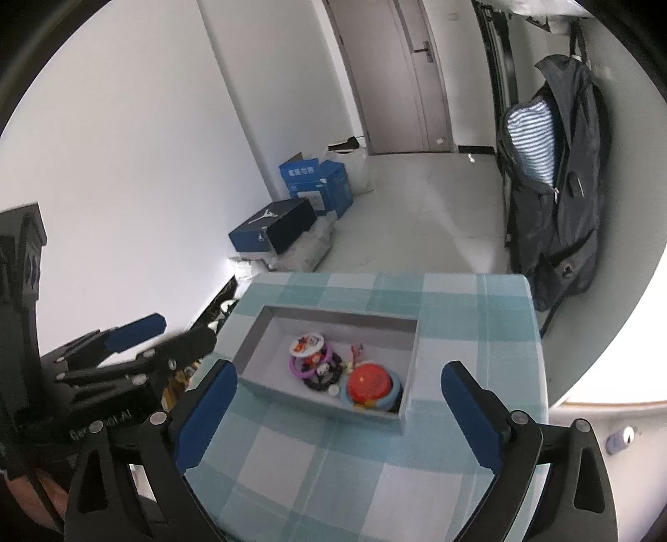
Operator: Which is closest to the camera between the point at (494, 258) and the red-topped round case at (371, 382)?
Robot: red-topped round case at (371, 382)
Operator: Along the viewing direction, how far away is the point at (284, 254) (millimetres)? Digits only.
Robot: 1066
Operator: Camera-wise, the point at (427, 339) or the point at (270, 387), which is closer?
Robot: point at (270, 387)
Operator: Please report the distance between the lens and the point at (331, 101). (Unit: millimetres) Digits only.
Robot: 1708
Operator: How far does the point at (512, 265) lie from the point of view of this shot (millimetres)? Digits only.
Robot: 496
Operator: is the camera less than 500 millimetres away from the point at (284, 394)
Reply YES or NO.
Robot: YES
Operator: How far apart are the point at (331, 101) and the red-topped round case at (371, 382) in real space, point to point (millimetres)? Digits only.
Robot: 2203
